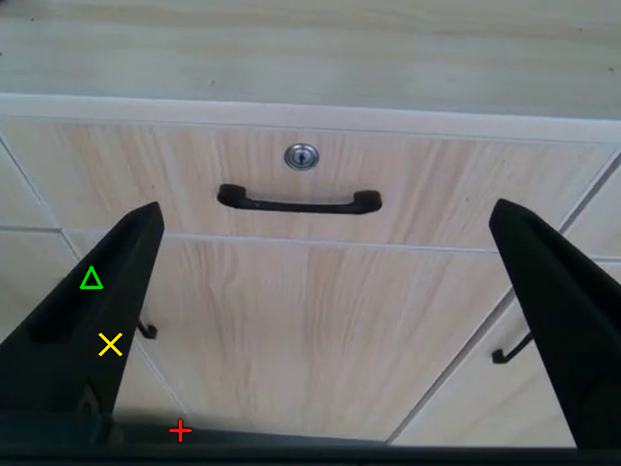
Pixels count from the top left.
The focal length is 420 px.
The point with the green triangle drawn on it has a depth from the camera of 89 mm.
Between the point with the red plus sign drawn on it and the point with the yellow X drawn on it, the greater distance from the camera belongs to the point with the red plus sign drawn on it.
